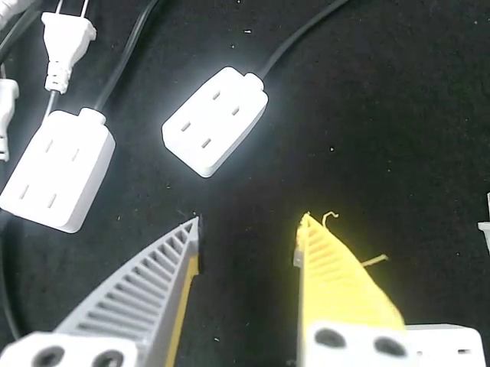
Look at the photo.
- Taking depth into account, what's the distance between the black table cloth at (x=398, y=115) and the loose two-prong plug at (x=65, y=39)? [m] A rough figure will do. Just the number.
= 0.18
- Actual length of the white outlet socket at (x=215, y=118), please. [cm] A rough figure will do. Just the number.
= 6
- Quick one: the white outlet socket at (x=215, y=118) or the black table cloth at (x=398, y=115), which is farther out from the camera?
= black table cloth
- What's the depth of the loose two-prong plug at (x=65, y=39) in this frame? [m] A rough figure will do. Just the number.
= 0.17
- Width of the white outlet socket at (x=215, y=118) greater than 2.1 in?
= No.
